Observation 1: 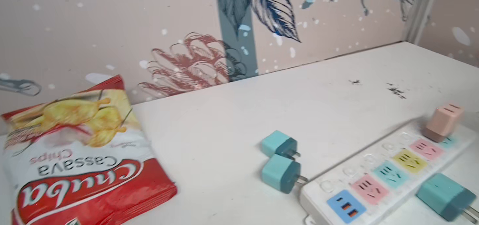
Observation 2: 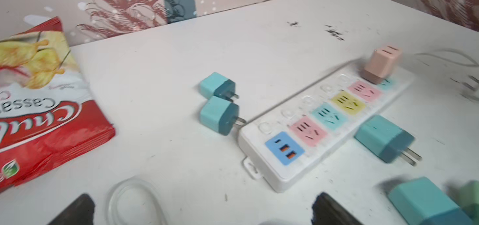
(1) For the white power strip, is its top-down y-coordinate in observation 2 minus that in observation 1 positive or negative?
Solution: negative
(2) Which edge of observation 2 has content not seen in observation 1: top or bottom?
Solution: bottom
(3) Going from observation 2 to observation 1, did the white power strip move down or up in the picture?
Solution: down
